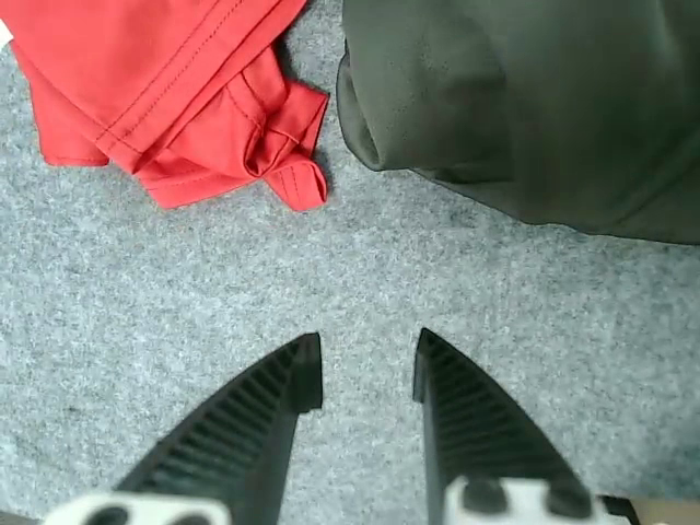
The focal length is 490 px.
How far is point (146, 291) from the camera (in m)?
0.257
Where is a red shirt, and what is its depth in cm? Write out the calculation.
Pixel: (176, 89)
Edges: (33, 105), (325, 105)
Span in the image = 325 - 33 = 292 px
Real span ≈ 12.4 cm
Distance = focal length * real span / span in the image = 490 * 12.4 / 292 = 20.8 cm
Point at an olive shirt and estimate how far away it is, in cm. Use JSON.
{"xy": [525, 98], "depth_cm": 15.3}
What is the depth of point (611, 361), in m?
0.214
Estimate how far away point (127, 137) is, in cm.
20.4
